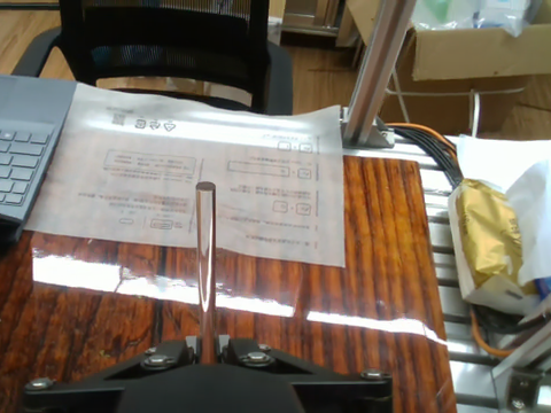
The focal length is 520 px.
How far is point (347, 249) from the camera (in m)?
0.55
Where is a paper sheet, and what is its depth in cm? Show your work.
Location: (148, 143)
Edge pixels: (55, 154), (342, 187)
Span in the image = sqrt((342 - 55)**2 + (187 - 154)**2) = 289 px
Physical span ~ 33.9 cm
Depth = focal length * physical span / span in the image = 520 * 33.9 / 289 = 61.0 cm
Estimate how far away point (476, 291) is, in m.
0.47
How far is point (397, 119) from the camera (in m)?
1.73
